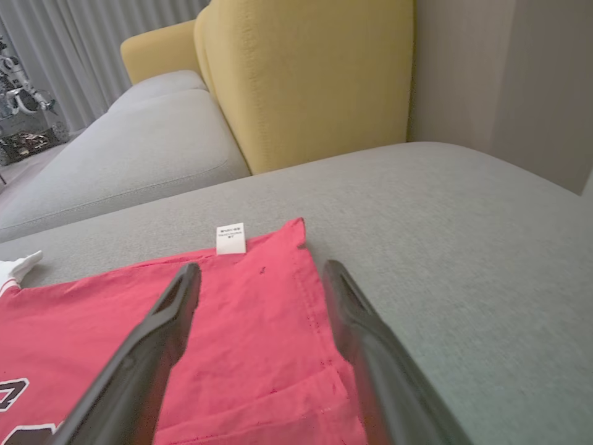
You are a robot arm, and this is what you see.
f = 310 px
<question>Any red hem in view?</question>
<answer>yes</answer>
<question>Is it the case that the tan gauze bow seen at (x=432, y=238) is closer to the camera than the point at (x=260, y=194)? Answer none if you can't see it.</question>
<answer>none</answer>
